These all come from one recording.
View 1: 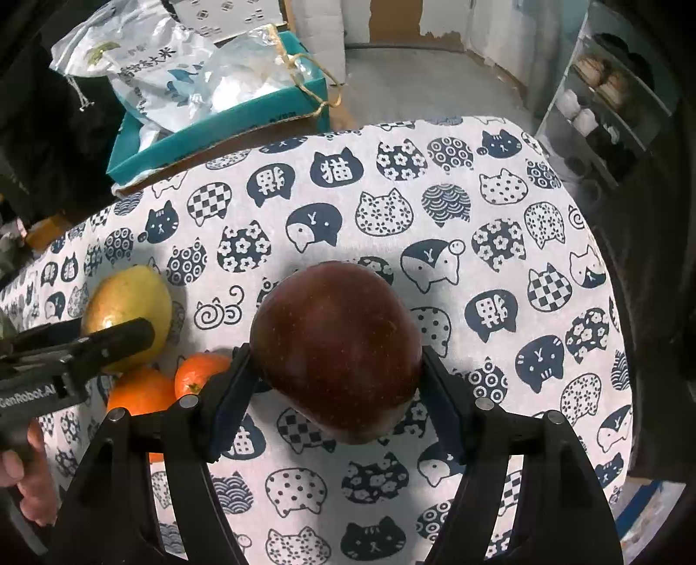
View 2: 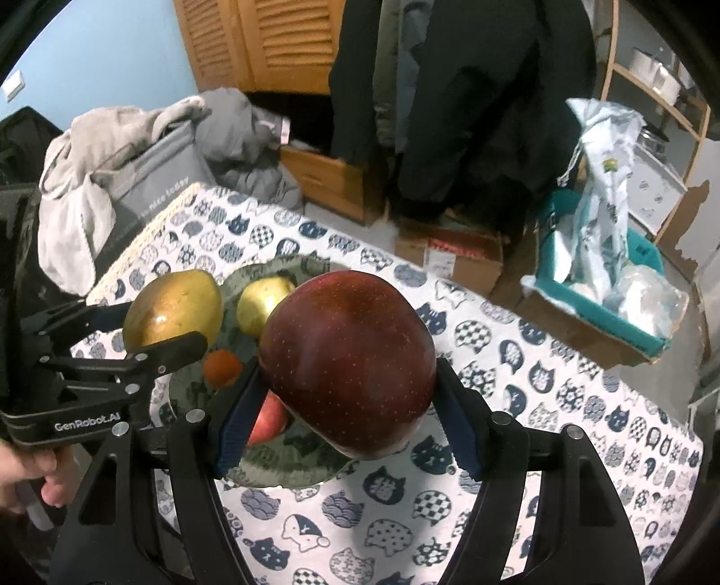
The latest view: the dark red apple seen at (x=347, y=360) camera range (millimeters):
86
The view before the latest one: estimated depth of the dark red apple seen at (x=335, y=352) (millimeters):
87
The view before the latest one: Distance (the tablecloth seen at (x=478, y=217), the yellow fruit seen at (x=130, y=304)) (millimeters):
244
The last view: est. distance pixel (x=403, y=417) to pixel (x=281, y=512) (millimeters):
225
